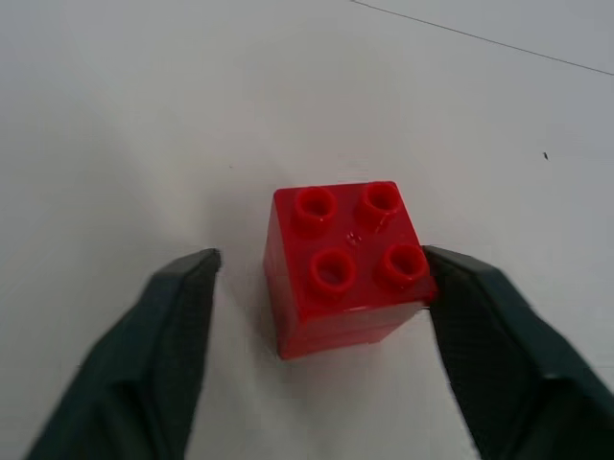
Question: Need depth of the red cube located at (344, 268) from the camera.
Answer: 8.0 centimetres

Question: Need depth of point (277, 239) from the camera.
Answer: 9.1 centimetres

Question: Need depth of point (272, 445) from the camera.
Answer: 9.1 centimetres

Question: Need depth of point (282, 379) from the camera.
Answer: 10.0 centimetres

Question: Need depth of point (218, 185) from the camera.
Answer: 12.9 centimetres

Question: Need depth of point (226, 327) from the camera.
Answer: 10.5 centimetres

